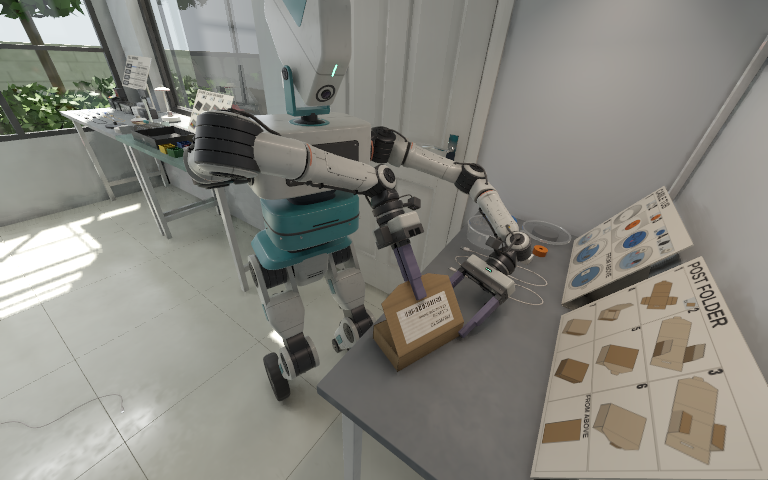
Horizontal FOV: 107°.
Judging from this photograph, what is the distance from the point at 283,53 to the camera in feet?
2.17

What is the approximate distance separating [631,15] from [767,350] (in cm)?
91.3

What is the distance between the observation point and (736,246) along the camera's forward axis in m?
0.55

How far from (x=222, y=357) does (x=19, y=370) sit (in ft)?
2.93

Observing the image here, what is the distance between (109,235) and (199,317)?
1377 millimetres

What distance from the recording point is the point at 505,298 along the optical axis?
693 mm

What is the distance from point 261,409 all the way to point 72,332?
118.3 cm

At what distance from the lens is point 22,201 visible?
93.07 inches

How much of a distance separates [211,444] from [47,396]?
805mm

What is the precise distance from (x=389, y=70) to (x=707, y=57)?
1.02 metres

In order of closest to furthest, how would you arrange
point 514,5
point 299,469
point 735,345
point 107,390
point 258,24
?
1. point 735,345
2. point 514,5
3. point 299,469
4. point 107,390
5. point 258,24

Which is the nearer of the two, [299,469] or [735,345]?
[735,345]

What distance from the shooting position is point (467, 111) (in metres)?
1.18

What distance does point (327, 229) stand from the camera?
85.2 cm

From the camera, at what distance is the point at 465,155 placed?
4.115ft

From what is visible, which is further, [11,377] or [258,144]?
[11,377]

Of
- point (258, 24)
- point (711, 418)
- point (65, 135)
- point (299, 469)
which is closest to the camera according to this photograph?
point (711, 418)

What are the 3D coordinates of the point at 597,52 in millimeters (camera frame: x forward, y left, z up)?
(893, -659, 579)

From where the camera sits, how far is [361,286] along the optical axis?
1159 mm

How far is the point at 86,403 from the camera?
125.3 cm

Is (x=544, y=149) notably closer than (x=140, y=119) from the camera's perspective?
Yes

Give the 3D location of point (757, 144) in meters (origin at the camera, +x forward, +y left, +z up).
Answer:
(0.619, -0.799, 0.204)

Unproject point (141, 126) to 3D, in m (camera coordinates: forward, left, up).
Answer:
(1.915, 1.606, 0.752)
